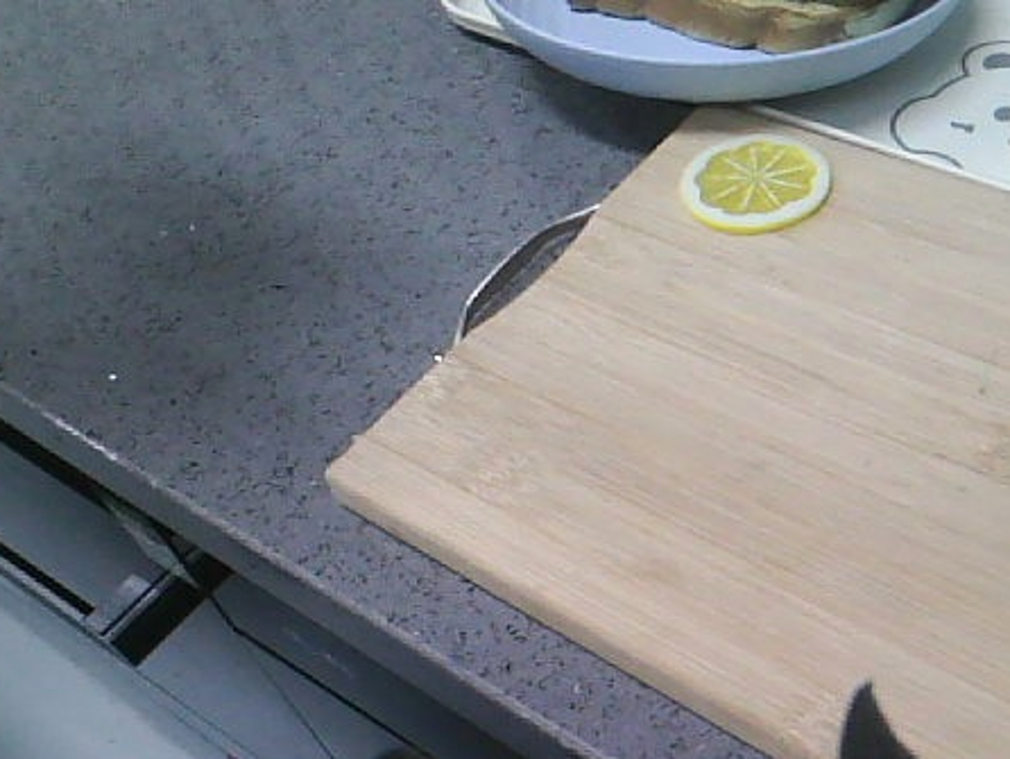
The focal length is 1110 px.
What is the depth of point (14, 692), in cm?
139.0
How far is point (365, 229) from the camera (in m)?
0.478
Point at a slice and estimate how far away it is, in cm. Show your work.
Location: (752, 182)
Endpoints: (680, 184), (829, 184)
Size in the image = 829 - 680 = 149 px
True size ≈ 5.8 cm
Distance from the camera = focal length × true size / size in the image = 1110 × 5.8 / 149 = 43.2 cm
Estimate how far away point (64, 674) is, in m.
1.396
